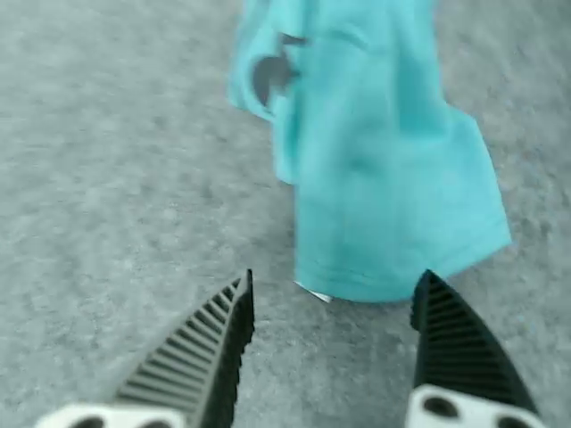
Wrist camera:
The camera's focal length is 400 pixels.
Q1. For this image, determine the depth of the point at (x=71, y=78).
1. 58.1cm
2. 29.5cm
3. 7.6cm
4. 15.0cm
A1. 2

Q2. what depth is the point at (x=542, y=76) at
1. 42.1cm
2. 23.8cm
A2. 2

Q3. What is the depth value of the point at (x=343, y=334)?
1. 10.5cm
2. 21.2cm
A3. 2

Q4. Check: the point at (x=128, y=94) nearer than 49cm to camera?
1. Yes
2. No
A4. 1

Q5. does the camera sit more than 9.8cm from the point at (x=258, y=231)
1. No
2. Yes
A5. 2

